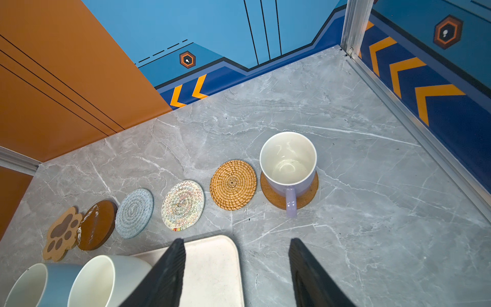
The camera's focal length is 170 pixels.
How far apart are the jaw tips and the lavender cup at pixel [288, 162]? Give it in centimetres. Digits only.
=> 26.2
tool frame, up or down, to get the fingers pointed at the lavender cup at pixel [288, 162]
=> down
